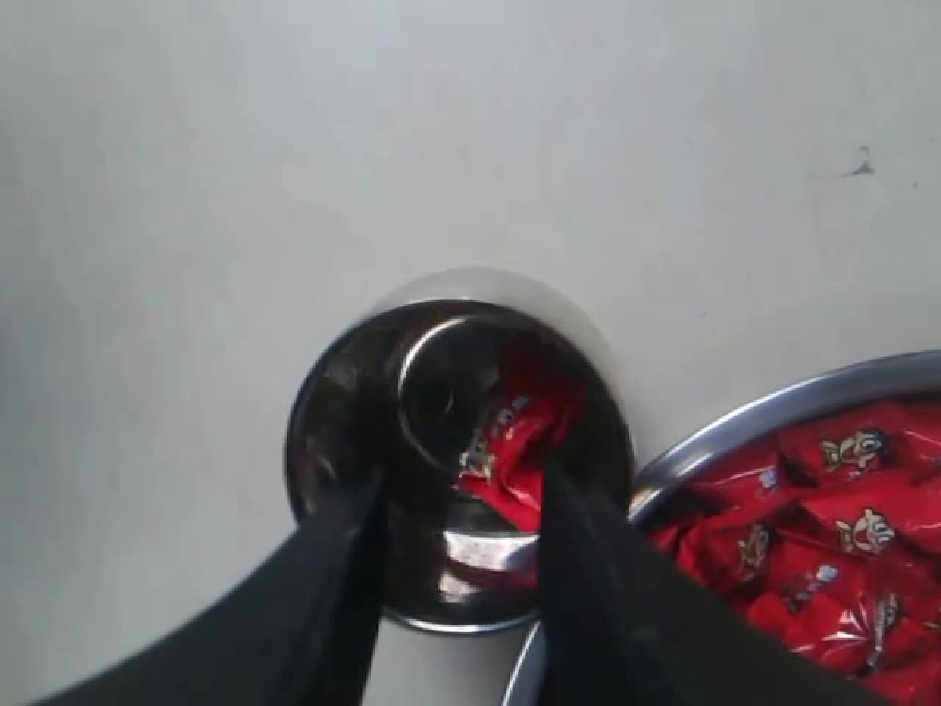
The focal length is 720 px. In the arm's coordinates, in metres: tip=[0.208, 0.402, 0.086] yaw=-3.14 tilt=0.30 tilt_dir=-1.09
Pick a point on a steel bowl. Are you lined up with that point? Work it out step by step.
Steel bowl: at (900, 375)
Spot straight below the gripper: (499, 420)
Offset right in the picture ≈ 0.093 m
Offset up in the picture ≈ 0.017 m
Picture right, in the arm's axes = (cos(yaw), sin(yaw)) = (cos(-3.14), sin(-3.14)) = (-1.000, -0.002)
Picture up, in the arm's axes = (-sin(yaw), cos(yaw)) = (0.002, -1.000)
Move = offset right × picture right + offset up × picture up = 0.093 × (-1.000, -0.002) + 0.017 × (0.002, -1.000) = (-0.093, -0.017) m
New position = tip + move = (0.208, 0.402) + (-0.093, -0.017) = (0.115, 0.385) m
Distance to move = √((-0.093)² + (-0.017)²) = 0.095 m
Lined up (within 0.02 m)? 0.095 ≥ 0.02, so no
